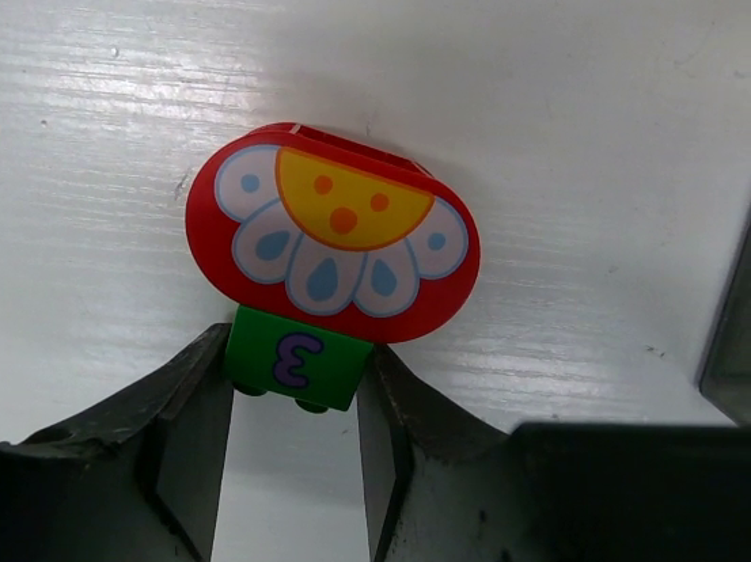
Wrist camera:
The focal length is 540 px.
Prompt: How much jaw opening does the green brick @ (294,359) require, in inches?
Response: about 0.6 inches

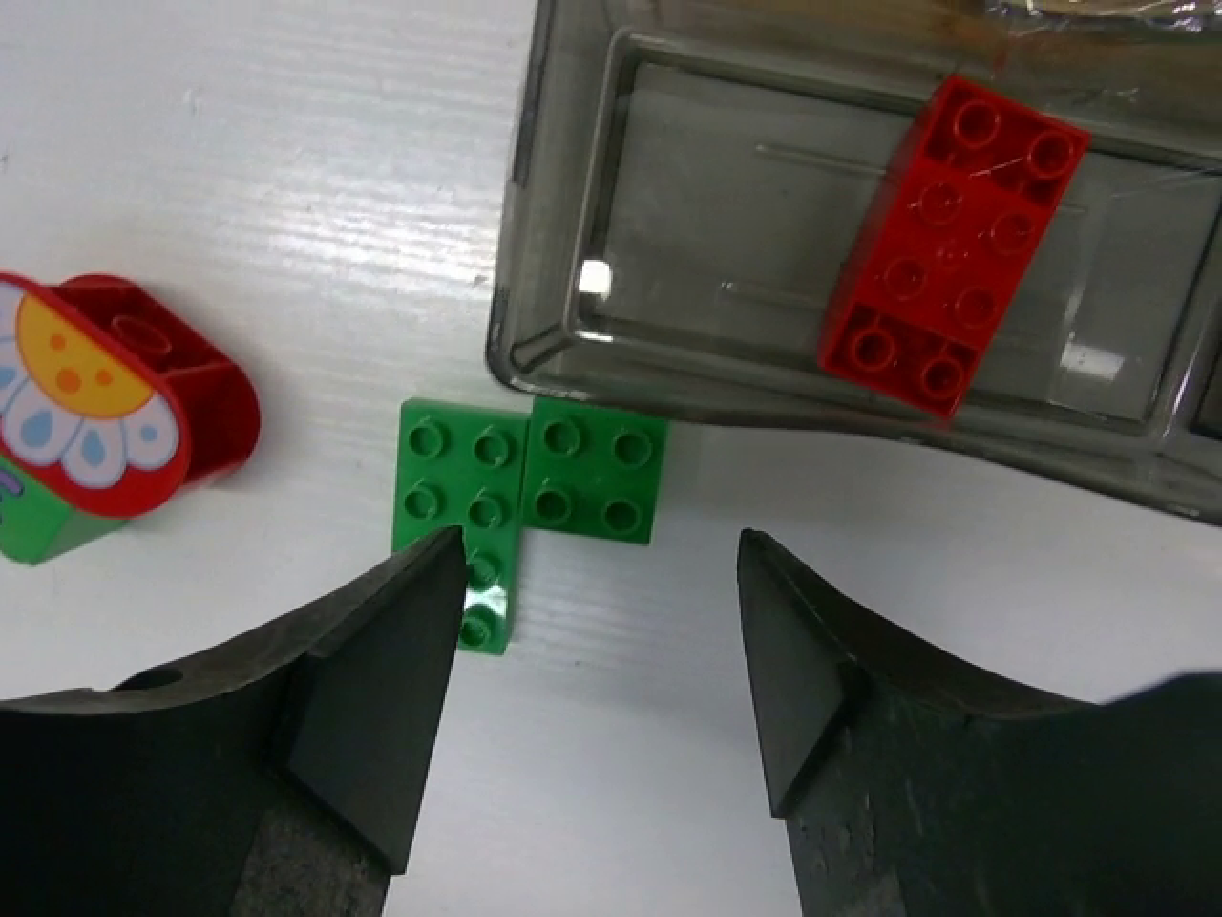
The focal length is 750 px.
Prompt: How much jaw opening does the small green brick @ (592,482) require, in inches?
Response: about 1.2 inches

